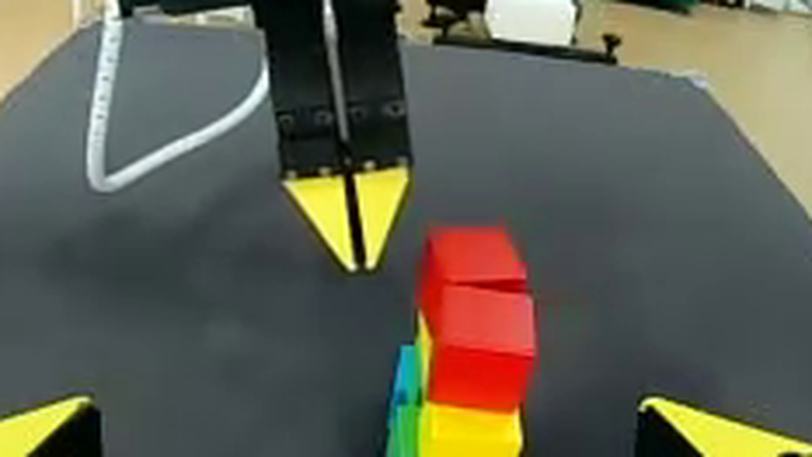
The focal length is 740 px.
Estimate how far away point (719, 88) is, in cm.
290.1
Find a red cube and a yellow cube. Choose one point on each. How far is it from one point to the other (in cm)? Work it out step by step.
Red cube: pixel (479, 326), depth ≈ 22.7 cm
Yellow cube: pixel (468, 448), depth ≈ 22.5 cm
Difference in the image plane ≈ 4.2 cm
Depth difference = 22.7 − 22.5 = 0.2 cm
Straight-line distance = √(difference in the image plane² + depth difference²) = √(4.2² + 0.2²) = 4.2 cm
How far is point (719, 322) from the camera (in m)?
0.414
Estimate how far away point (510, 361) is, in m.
0.219
